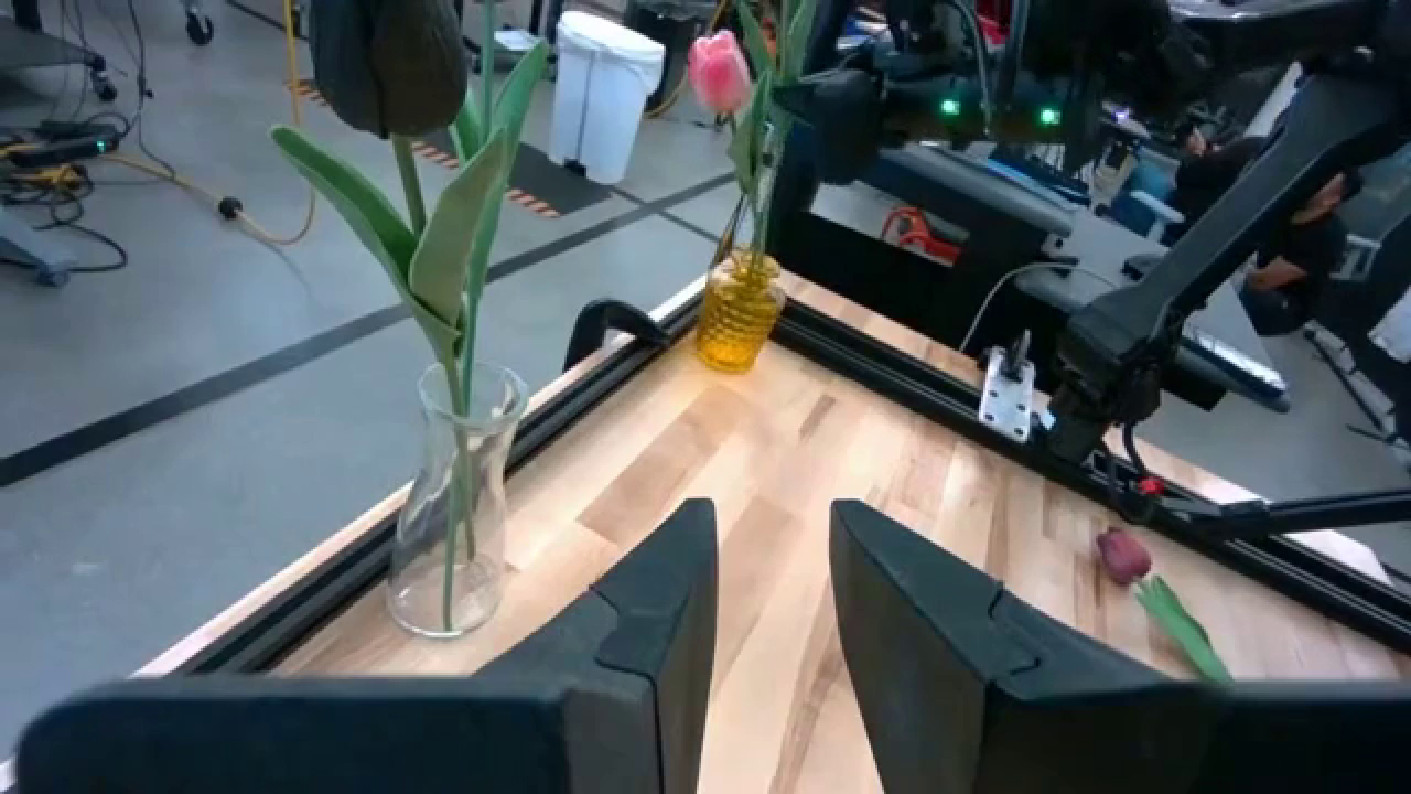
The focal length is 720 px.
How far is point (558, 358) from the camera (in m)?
2.10
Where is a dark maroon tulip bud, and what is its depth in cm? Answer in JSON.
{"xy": [384, 43], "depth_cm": 15.3}
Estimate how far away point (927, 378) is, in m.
0.73
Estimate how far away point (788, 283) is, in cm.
83.5
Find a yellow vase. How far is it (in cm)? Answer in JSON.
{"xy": [741, 305], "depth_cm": 62.6}
